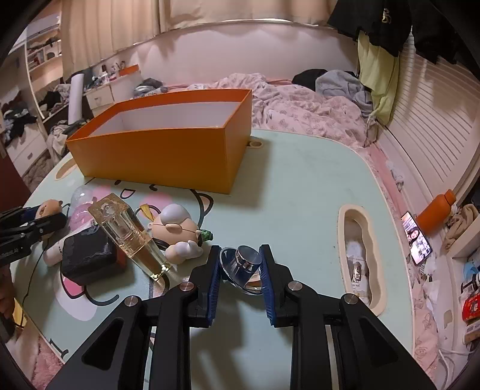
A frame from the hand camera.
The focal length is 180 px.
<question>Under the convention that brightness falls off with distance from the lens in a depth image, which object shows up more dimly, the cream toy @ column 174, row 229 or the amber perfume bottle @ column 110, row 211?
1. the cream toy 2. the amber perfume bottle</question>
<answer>1</answer>
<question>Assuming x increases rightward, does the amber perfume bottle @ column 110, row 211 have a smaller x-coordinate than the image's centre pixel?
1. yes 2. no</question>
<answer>1</answer>
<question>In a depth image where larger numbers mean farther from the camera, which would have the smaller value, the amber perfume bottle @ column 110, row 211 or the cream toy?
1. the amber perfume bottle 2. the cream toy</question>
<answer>1</answer>
